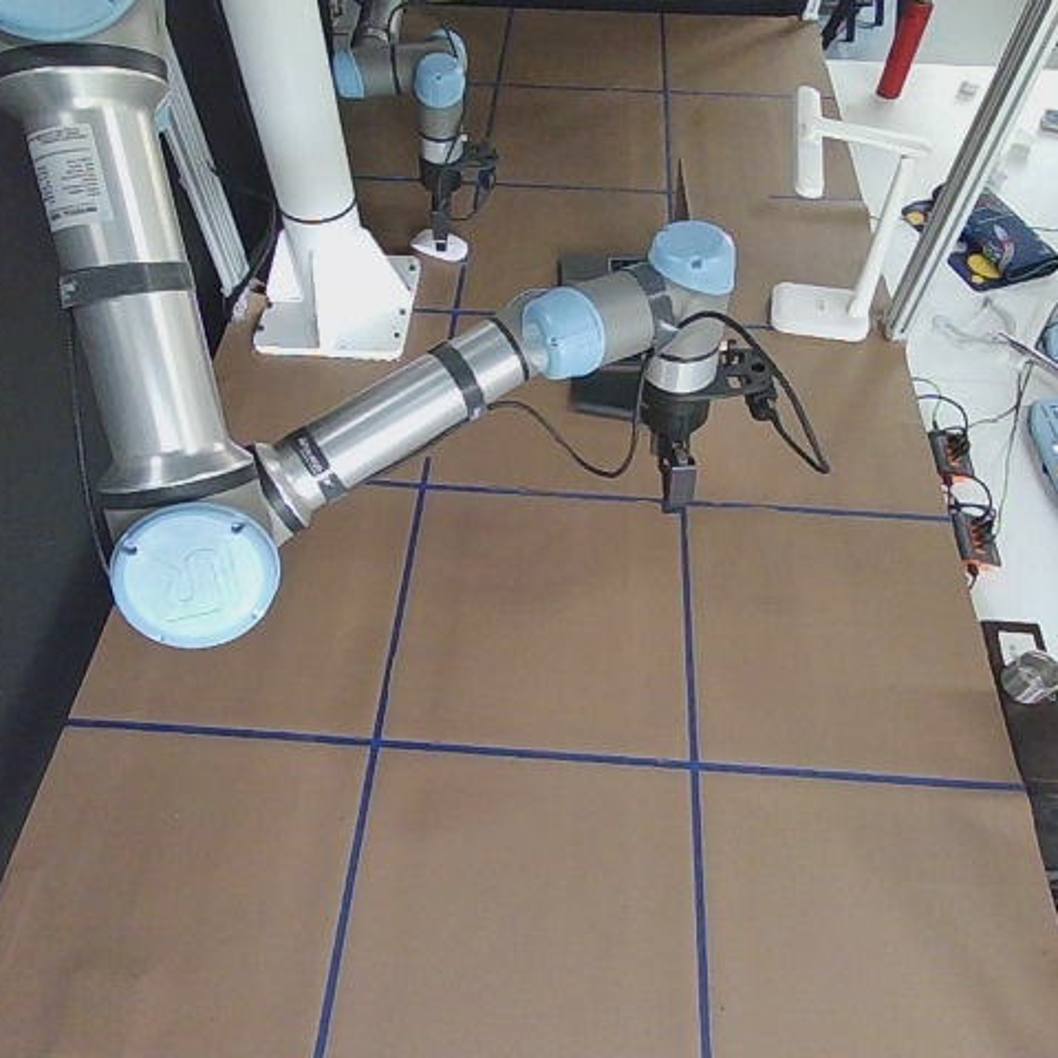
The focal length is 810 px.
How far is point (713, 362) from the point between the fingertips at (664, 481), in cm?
20.5
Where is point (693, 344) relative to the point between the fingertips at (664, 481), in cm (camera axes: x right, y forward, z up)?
-0.7, -20.6, 11.8
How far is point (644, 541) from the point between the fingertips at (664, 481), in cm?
24.5
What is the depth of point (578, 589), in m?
1.152
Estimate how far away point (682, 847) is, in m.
0.953
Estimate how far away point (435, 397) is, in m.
0.793
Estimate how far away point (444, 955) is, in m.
0.889
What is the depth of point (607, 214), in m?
1.649
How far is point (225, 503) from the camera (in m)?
0.607
